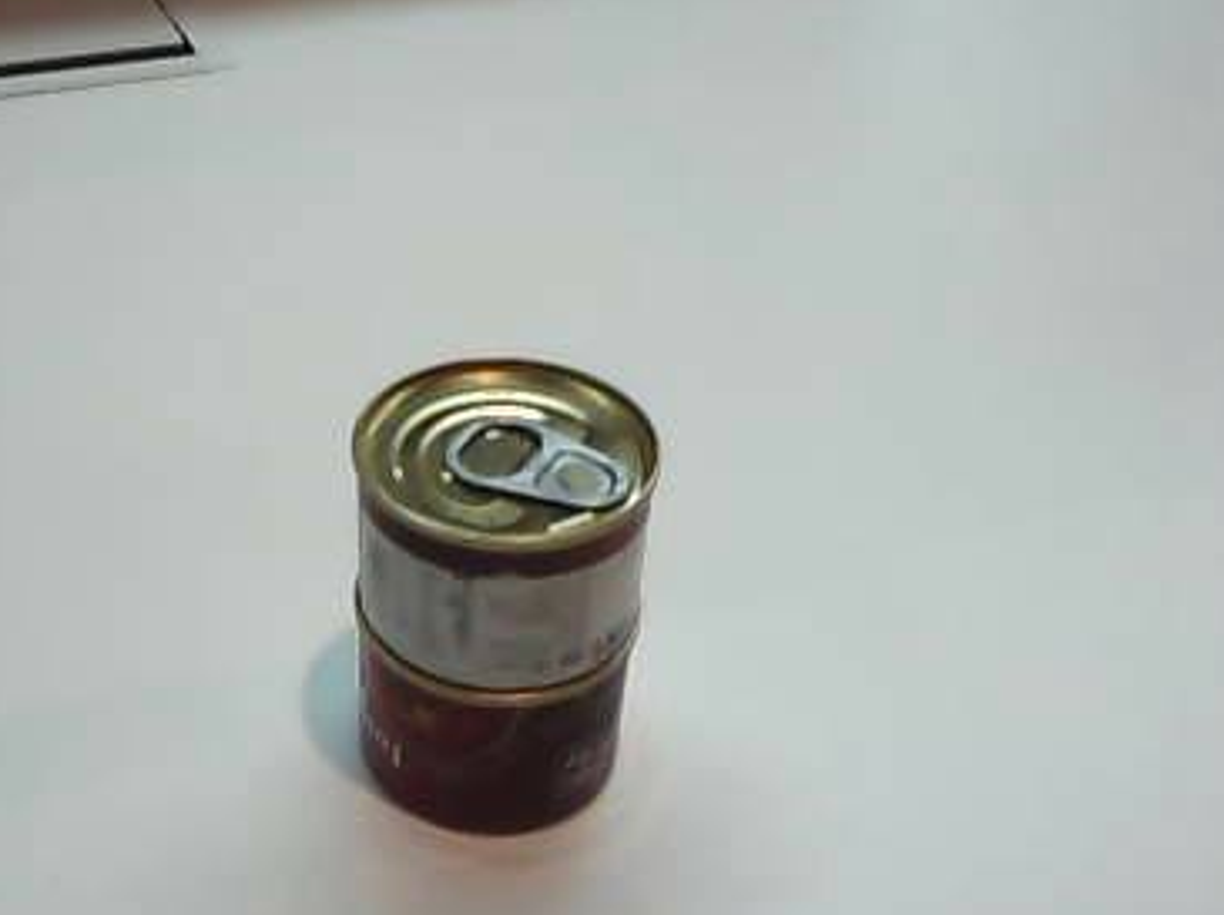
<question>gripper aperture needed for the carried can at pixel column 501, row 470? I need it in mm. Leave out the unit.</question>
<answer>50</answer>
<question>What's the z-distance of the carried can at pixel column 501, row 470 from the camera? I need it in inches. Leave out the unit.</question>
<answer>10.2</answer>
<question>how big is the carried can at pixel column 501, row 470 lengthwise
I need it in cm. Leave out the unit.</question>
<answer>8.8</answer>
